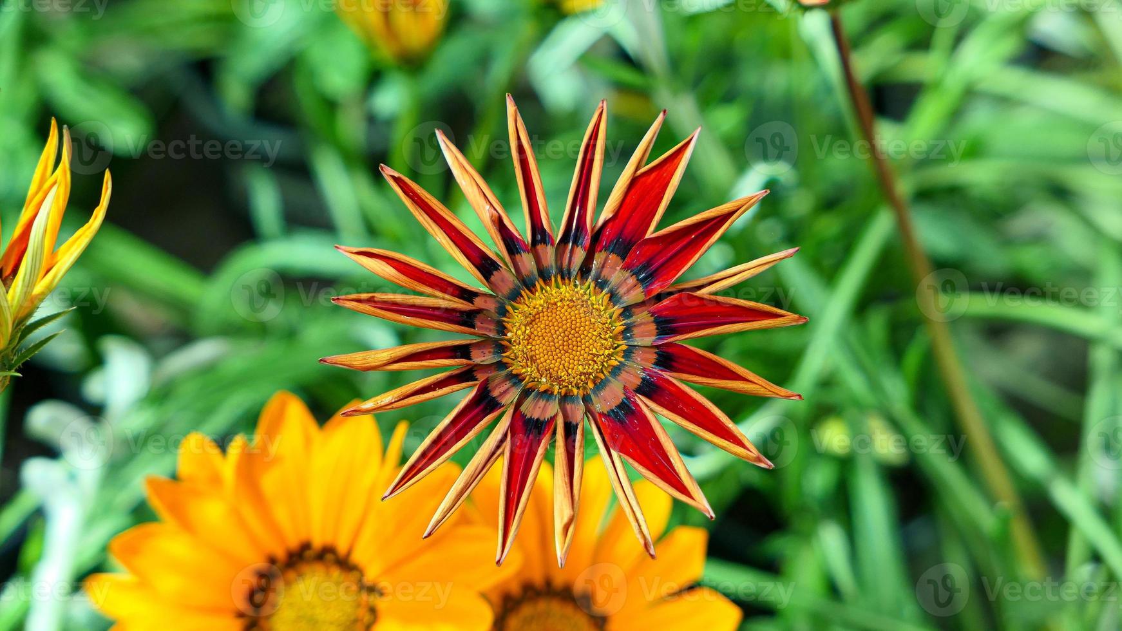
What is the true length of the dark red petal at <531, 188>, not its size in pixels?
A. 0.04 m B. 0.03 m
Answer: B. 0.03 m
Can you estimate how wide the orange pollen disc at <562, 337> actually is?
A. 0.02 m B. 0.03 m
Answer: A. 0.02 m
Quick check: width of the gazania flower at <568, 329>?
A. 0.08 m B. 0.17 m C. 0.37 m
Answer: A. 0.08 m
